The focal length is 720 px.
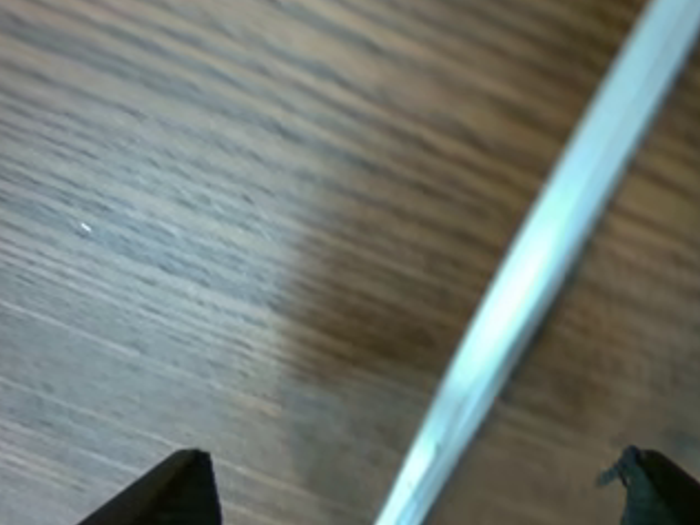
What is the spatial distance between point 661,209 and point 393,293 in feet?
0.13

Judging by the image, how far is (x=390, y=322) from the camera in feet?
0.35

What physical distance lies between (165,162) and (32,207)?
25 millimetres

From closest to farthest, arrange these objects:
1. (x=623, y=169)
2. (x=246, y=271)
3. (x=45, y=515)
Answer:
(x=623, y=169) < (x=246, y=271) < (x=45, y=515)

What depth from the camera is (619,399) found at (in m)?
0.10

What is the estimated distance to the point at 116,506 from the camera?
0.08 meters

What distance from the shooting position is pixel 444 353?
105 mm

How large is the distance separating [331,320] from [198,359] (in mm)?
25

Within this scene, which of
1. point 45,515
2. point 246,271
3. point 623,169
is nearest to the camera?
point 623,169

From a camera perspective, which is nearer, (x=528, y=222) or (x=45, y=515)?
(x=528, y=222)

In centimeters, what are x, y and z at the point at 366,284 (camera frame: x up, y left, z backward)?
(-0.3, -0.3, -10.4)

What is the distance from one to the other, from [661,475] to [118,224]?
0.08 meters

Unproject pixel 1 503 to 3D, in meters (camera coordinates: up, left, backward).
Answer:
(-0.047, 0.067, -0.148)

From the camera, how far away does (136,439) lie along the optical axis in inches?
5.13

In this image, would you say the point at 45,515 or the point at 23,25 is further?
the point at 45,515

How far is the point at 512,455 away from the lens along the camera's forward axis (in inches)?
4.35

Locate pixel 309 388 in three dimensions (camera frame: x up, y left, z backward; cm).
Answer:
(-2.0, 0.6, -11.5)

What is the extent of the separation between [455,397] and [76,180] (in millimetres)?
65

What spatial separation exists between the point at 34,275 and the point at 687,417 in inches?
4.03

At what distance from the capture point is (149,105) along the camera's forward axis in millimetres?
101

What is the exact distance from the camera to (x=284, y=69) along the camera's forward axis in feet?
0.31

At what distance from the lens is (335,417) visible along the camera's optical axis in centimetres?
11.6
